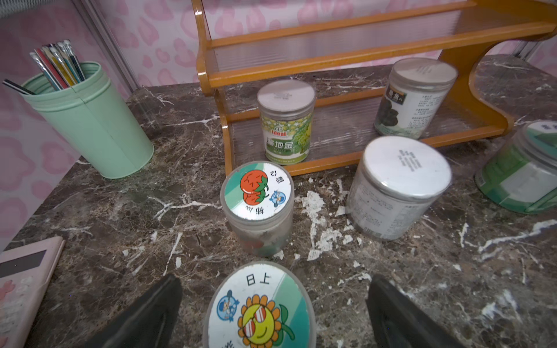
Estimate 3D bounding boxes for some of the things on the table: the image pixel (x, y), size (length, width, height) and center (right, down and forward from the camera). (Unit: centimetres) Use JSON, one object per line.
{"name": "sunflower lid can", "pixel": [257, 199], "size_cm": [8.2, 7.8, 8.7], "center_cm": [-2.1, 4.7, 24.4]}

